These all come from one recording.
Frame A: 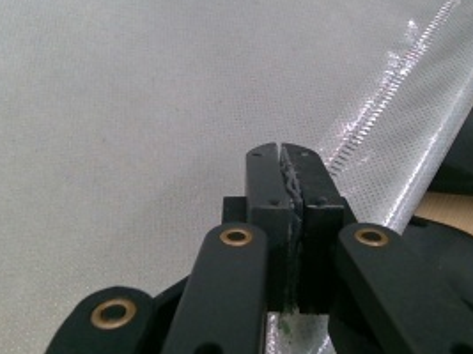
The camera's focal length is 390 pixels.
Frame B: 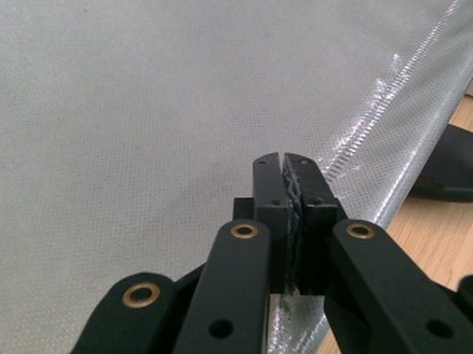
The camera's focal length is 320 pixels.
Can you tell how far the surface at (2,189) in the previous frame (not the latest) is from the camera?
5.2 inches
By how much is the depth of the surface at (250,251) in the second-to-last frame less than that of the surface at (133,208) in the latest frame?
2.4 inches
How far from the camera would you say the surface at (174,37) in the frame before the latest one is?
6.6 inches
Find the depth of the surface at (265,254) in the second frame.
2.6 inches
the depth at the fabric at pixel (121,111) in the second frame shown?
6.3 inches
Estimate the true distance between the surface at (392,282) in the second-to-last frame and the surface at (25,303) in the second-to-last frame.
3.9 inches
